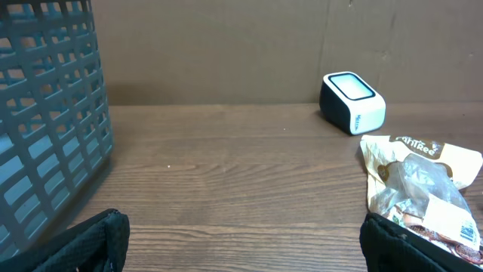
Comparing the white barcode scanner with the basket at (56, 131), the fingertips are nearer to the basket.
